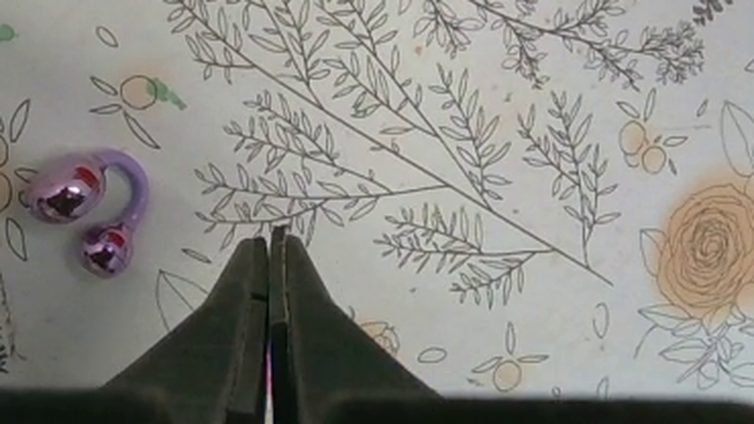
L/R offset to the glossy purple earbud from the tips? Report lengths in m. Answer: left by 0.045
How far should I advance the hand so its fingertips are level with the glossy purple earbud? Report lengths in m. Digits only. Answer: 0.024
